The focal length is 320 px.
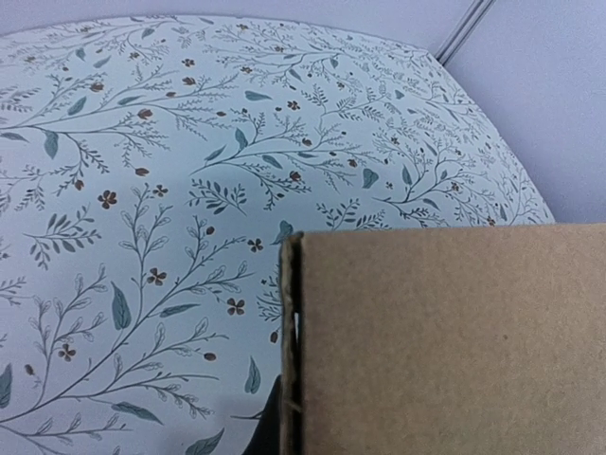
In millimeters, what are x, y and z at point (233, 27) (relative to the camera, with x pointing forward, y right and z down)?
(424, -102, -296)

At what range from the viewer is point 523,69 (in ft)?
1.80

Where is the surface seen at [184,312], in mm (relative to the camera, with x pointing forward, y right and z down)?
(213, -82, 63)

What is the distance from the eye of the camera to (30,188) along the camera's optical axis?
8.12 inches

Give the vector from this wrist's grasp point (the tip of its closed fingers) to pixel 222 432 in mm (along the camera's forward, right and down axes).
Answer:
(87, -52, 87)

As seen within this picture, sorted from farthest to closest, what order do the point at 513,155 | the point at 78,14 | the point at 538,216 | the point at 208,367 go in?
1. the point at 513,155
2. the point at 538,216
3. the point at 78,14
4. the point at 208,367

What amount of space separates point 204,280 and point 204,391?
82 mm

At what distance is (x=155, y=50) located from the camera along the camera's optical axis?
0.34 m

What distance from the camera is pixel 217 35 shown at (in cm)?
40.0

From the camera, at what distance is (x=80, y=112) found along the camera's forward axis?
0.853 ft

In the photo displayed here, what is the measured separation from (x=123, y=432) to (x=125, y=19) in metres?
0.49

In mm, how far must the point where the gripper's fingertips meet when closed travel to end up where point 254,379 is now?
132

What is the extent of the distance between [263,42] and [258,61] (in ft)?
0.20

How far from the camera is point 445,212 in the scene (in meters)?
0.37

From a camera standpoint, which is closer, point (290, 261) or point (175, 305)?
point (290, 261)

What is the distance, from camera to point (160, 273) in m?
0.22

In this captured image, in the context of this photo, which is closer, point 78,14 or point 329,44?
point 78,14

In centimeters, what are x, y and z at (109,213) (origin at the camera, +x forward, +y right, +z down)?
(22.6, -15.1, -0.7)

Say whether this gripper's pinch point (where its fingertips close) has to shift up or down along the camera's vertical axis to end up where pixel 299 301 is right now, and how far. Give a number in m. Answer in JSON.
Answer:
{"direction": "up", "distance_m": 0.039}

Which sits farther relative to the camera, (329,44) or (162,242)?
(329,44)

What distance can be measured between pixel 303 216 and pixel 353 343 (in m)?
0.24

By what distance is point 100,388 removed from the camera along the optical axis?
0.541ft

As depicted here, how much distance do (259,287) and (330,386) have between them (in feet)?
0.66

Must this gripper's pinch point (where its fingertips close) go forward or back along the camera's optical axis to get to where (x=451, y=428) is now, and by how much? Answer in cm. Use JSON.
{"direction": "back", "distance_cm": 4.7}

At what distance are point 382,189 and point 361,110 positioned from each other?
0.13 m

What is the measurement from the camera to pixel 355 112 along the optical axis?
409 mm

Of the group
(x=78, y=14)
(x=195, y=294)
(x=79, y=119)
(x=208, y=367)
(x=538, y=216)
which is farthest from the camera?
(x=538, y=216)
